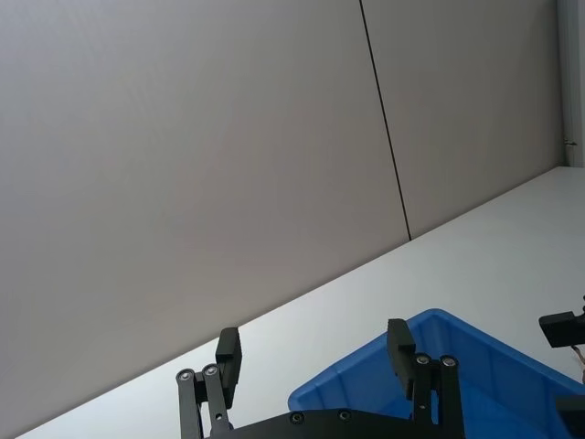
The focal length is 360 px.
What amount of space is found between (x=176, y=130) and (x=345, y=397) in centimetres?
39.2

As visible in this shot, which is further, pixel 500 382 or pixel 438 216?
pixel 438 216

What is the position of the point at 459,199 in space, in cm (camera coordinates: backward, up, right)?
(-71.5, 2.9, 32.9)

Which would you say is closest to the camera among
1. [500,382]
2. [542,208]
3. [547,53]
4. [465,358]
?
[500,382]

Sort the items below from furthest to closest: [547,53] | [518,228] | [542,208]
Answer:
[547,53] → [542,208] → [518,228]

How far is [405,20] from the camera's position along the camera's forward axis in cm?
59.7

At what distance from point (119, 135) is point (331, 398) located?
1.328 ft

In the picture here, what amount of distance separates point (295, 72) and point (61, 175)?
353mm

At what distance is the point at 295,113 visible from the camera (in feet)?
1.83

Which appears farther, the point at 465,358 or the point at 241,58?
the point at 241,58

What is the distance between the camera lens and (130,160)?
0.48m

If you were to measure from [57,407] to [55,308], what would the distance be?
5.77 inches

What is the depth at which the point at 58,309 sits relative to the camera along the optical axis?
478 millimetres

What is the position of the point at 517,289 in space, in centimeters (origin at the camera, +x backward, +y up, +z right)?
(-46.6, -9.8, 29.2)

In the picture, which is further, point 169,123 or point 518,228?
point 518,228

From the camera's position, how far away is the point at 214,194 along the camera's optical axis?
20.94 inches

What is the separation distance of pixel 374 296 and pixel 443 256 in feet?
0.48

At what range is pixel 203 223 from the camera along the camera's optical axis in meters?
0.53

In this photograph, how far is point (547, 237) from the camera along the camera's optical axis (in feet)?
1.82

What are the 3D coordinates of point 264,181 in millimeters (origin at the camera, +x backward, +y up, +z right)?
(-559, 51, -46)

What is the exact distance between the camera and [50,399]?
494 millimetres

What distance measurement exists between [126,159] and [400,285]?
43.4 centimetres

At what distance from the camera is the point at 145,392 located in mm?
488
